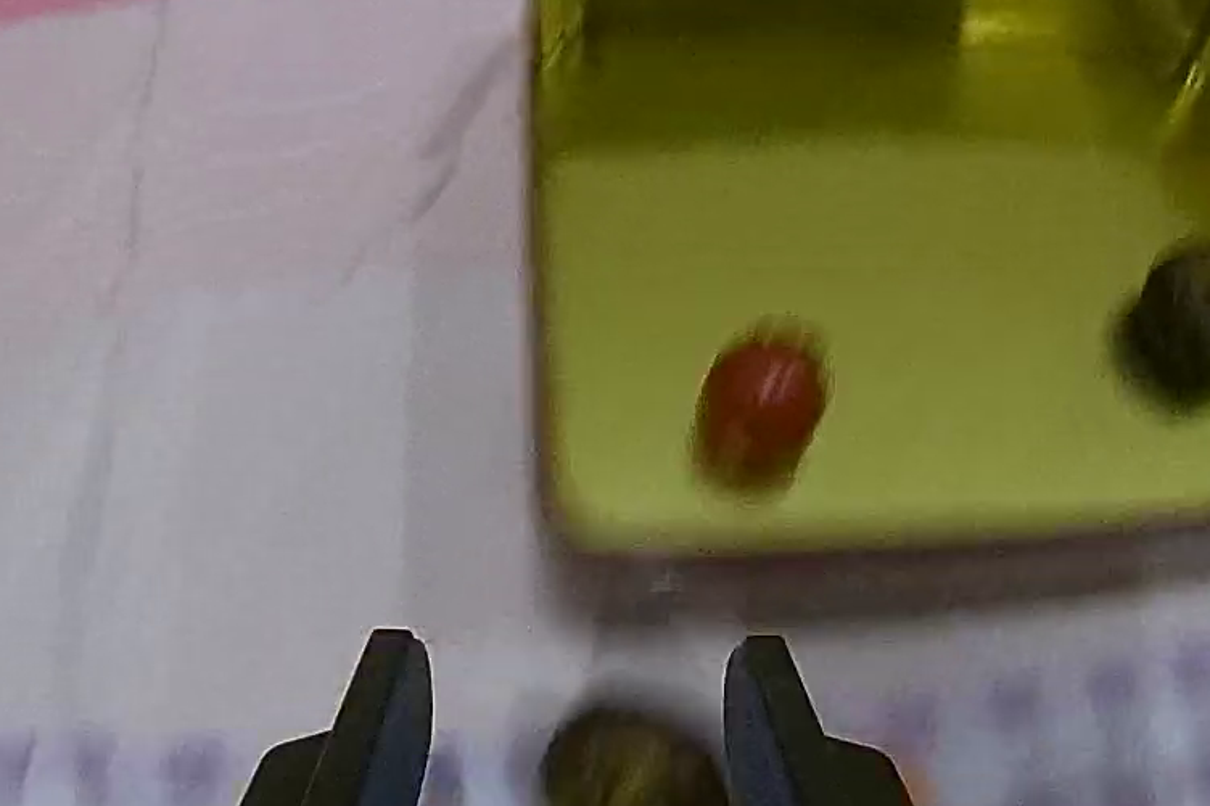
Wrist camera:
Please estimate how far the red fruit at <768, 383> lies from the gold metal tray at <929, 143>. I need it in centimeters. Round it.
It's about 11 cm.
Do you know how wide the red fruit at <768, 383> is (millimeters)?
Maybe 26 mm.
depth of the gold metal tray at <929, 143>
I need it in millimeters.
Roughly 268 mm from the viewpoint.
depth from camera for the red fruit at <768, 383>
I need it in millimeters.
Roughly 207 mm.
